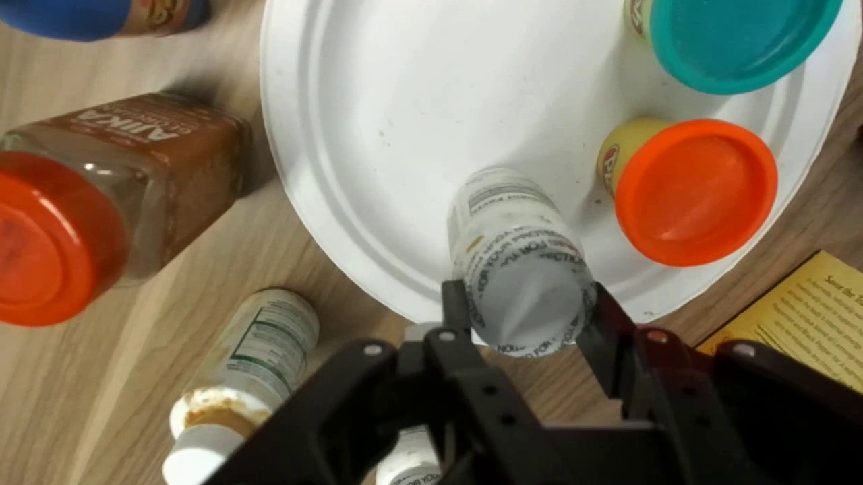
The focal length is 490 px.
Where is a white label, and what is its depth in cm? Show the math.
Pixel: (503, 208)
Opposite edges: (464, 284), (573, 238)
Size in pixels = √((573 − 464)² + (284 − 238)²) = 118 px
Actual size ≈ 3.6 cm
Depth = focal length × actual size / size in pixels = 490 × 3.6 / 118 = 14.9 cm
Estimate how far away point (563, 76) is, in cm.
20.0
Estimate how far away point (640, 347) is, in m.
0.12
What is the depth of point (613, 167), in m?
0.19
